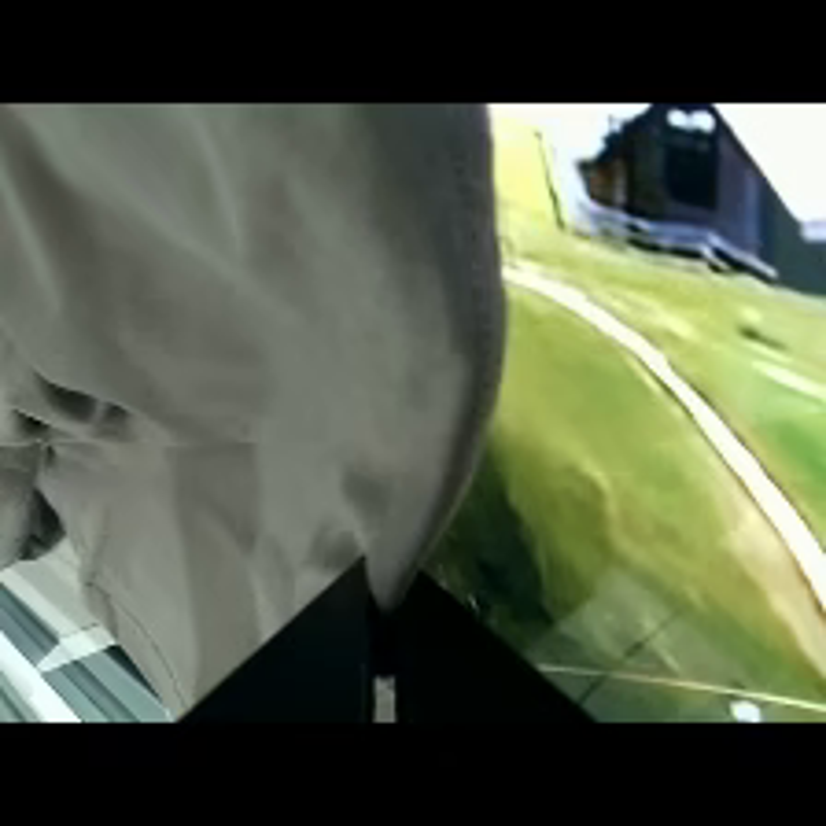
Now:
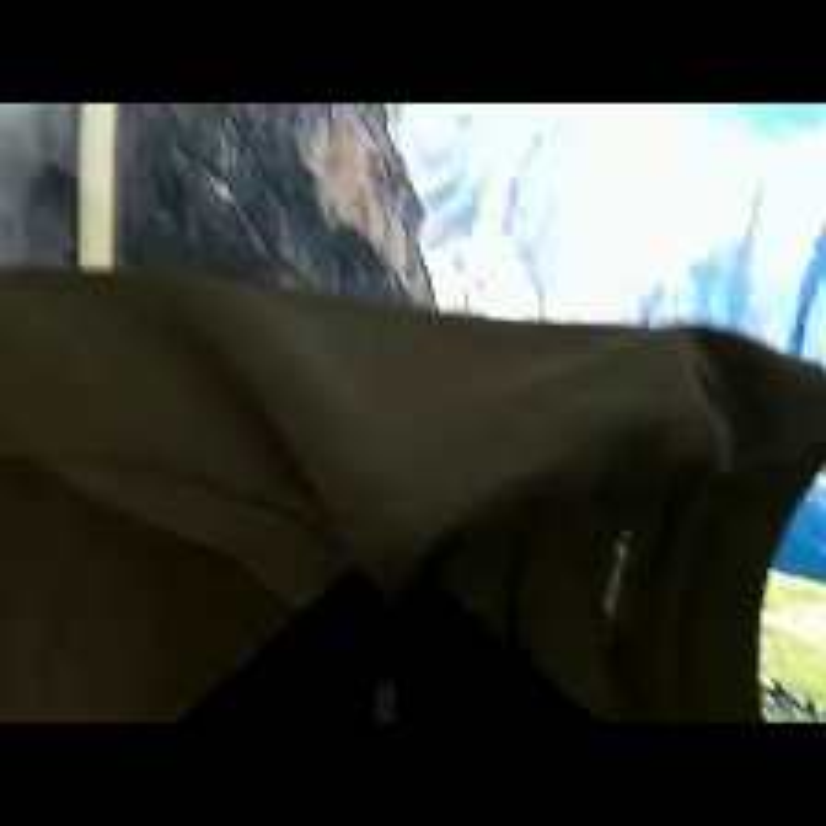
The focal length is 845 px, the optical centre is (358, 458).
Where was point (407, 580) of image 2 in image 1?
on the gripper
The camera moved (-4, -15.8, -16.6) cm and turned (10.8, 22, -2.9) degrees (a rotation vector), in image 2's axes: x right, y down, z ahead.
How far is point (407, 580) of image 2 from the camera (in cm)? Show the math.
Same point in image 1: it moves with the camera, so can't triangulate
Depth by eye ≈ 15.3 cm
